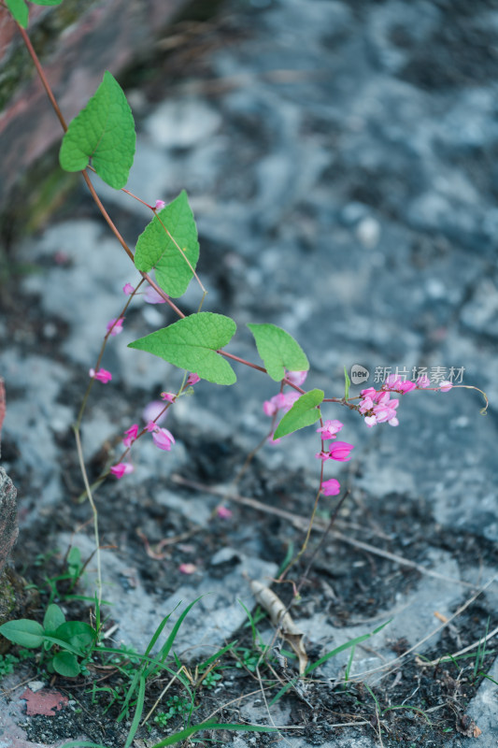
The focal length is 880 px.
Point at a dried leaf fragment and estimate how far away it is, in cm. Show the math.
Position in the image: (281, 620)
Edges: (254, 580), (306, 665)
Apparent size = sqrt((306 - 254)^2 + (665 - 580)^2) = 100 px
Actual size: about 5.3 cm
Distance = focal length * actual size / apparent size = 880 * 5.3 / 100 = 46.6 cm
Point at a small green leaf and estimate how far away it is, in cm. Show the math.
Position in the image: (102, 136)
Edges: (99, 176), (110, 74)
Apparent size = sqrt((110 - 99)^2 + (176 - 74)^2) = 103 px
Actual size: about 4.8 cm
Distance = focal length * actual size / apparent size = 880 * 4.8 / 103 = 41.0 cm
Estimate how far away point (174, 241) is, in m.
0.42
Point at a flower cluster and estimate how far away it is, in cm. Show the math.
Position in the image: (384, 401)
Edges: (361, 412), (449, 381)
Apparent size = sqrt((449 - 361)^2 + (412 - 381)^2) = 93 px
Actual size: about 4.6 cm
Distance = focal length * actual size / apparent size = 880 * 4.6 / 93 = 43.5 cm
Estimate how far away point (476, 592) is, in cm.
48.5
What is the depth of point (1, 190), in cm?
63.1
